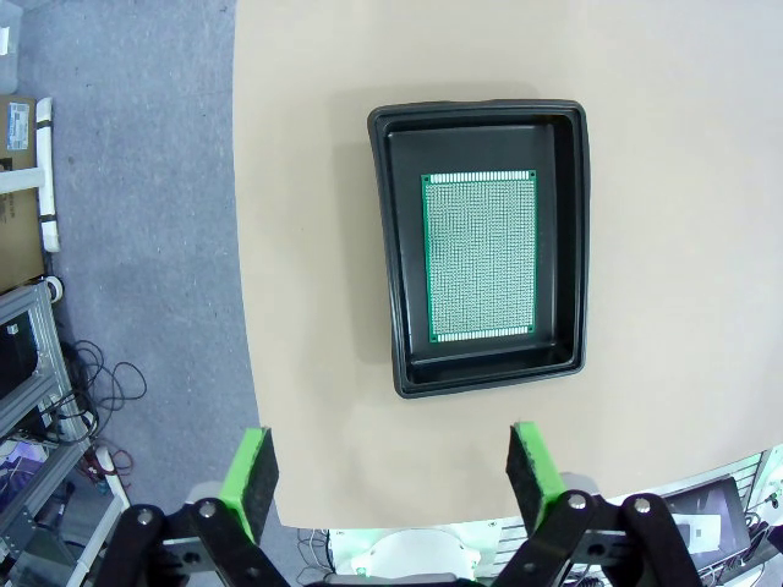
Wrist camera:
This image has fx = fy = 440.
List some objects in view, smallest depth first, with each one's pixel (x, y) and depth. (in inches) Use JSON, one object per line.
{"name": "black plastic tray", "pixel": [549, 137], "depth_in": 10.8}
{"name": "green perforated circuit board", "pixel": [481, 228], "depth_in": 11.6}
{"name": "black monitor", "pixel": [710, 517], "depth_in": 21.6}
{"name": "white cardboard tube", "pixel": [43, 108], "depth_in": 37.4}

